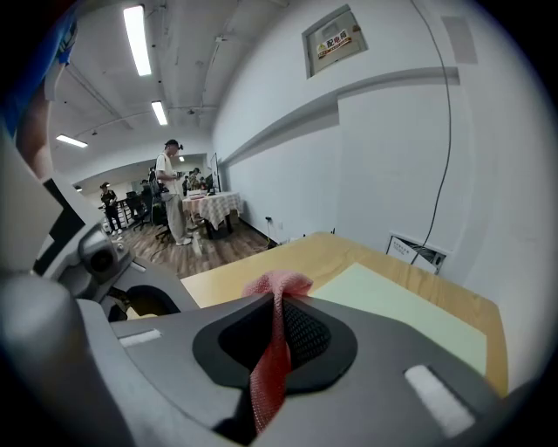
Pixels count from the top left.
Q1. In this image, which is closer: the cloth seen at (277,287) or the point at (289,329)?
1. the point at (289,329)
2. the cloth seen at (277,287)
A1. 1.

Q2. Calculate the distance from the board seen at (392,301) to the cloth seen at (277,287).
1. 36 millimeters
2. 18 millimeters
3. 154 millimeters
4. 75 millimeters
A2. 3.

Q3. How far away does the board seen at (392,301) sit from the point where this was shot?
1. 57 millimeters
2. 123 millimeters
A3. 2.

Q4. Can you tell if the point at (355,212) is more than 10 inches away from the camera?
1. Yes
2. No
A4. 1.

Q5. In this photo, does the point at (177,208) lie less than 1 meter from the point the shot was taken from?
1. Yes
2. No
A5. 2.

